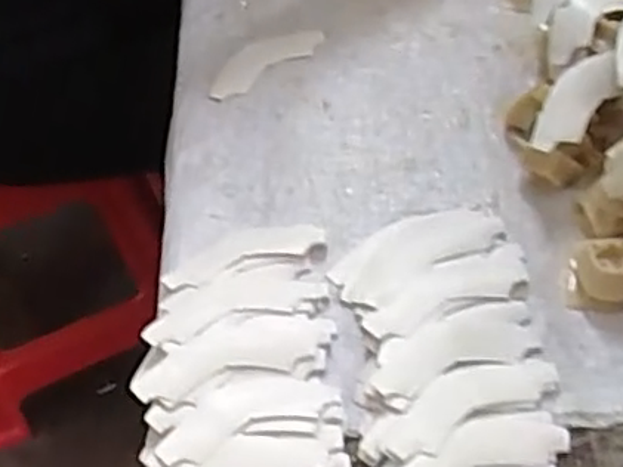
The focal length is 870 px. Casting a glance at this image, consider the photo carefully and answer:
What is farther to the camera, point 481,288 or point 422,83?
point 422,83

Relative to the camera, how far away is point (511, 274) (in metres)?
0.601

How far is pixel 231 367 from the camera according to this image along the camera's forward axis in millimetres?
558

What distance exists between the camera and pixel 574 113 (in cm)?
60.7

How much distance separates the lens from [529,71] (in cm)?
73.1

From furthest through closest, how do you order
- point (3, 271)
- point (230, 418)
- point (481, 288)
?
point (3, 271)
point (481, 288)
point (230, 418)

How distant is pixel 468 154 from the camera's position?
67.2 cm

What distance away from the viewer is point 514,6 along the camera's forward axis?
782 millimetres

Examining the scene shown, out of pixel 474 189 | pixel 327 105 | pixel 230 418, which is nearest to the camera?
pixel 230 418

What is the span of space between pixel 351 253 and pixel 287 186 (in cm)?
7.9

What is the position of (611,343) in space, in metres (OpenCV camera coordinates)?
(0.198, 0.073, 0.571)

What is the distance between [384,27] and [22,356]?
29.45 inches

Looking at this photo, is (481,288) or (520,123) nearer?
(481,288)

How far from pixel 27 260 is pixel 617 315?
3.747 feet

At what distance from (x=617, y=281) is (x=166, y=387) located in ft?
0.980

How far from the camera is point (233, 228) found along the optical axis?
64.0 centimetres

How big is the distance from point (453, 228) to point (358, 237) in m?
0.070

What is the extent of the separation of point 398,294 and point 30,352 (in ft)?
2.609

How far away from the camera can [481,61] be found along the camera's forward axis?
2.450 feet

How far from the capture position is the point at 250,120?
715 mm

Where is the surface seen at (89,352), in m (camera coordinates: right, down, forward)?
(-0.312, 0.168, 1.227)

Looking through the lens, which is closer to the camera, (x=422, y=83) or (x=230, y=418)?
(x=230, y=418)

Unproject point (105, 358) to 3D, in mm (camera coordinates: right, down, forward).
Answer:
(-288, 175, 1220)
